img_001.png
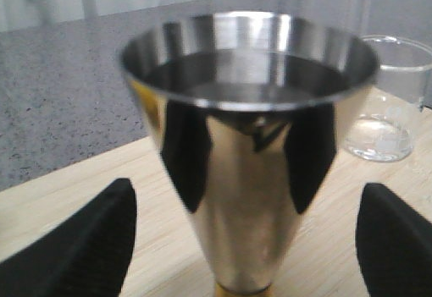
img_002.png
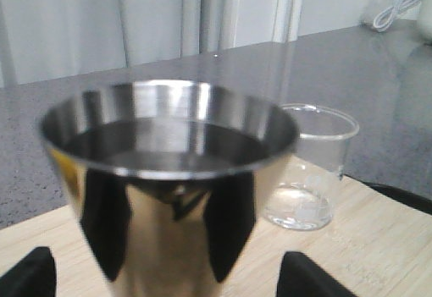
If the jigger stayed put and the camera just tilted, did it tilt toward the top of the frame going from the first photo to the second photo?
Yes.

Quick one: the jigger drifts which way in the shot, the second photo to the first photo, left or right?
Right.

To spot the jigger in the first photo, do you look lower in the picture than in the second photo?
No.

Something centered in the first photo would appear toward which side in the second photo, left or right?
Left.

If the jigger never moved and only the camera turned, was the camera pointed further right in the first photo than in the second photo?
No.

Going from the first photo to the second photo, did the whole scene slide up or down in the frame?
Down.

